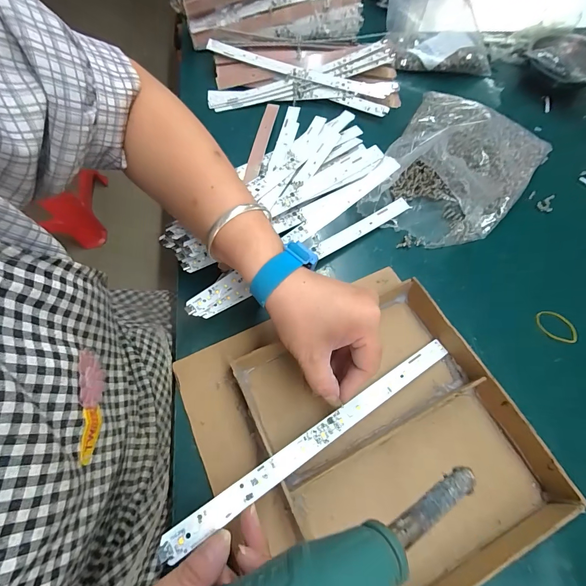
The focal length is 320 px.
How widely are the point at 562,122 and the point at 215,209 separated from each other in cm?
61.1

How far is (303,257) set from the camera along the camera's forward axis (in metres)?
0.26

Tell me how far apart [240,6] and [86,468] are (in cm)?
68.0

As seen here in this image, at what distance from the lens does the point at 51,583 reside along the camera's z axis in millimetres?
175

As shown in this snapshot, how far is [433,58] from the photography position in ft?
1.81

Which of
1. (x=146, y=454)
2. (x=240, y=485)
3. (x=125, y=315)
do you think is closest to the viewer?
(x=240, y=485)

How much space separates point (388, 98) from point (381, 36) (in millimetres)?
123

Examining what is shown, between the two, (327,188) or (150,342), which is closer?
(150,342)

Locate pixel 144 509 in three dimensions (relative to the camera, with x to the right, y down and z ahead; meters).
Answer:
(-0.135, 0.197, 0.293)

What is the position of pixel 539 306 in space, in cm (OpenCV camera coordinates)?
(27.9, 1.6, 36.5)

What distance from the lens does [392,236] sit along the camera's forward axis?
1.300 feet

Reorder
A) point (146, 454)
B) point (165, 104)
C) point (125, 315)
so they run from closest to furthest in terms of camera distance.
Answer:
point (165, 104) < point (146, 454) < point (125, 315)

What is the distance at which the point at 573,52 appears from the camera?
56.3 centimetres

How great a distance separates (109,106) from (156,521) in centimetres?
36.1

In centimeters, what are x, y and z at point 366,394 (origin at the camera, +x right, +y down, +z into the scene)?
(6.6, 9.1, 29.0)

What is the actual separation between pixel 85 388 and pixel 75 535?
85mm

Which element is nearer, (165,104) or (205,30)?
(165,104)

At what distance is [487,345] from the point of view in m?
0.34

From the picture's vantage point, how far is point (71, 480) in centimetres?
18.6

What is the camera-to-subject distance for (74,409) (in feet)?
0.66

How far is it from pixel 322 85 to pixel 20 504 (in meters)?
0.58

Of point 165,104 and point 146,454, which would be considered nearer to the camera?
point 165,104

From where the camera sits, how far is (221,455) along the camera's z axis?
279 mm
